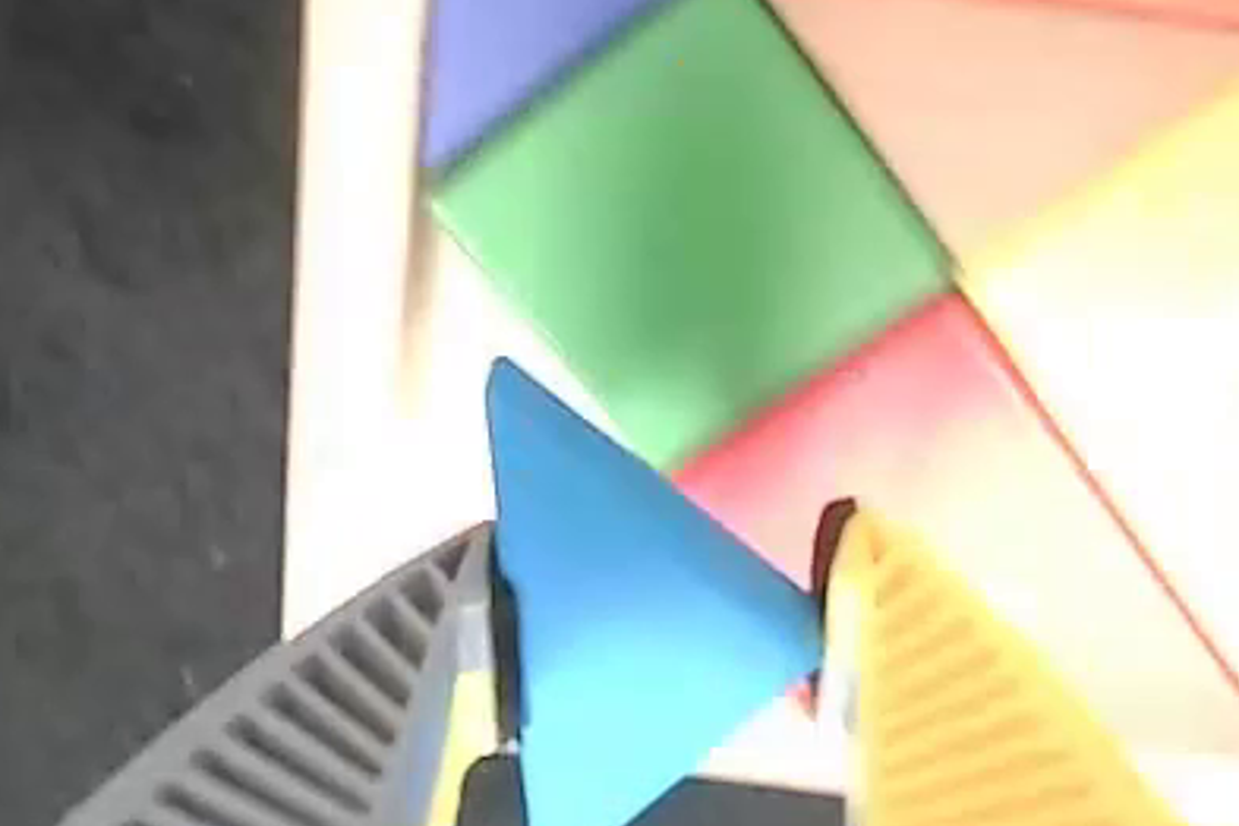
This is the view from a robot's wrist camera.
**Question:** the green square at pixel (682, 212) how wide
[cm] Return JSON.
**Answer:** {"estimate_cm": 4}

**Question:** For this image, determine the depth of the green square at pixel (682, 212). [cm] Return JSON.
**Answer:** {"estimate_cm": 14}

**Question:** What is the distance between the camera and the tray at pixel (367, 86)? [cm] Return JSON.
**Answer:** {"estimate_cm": 14}

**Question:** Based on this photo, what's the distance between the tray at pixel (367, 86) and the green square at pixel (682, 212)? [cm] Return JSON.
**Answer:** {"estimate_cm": 3}

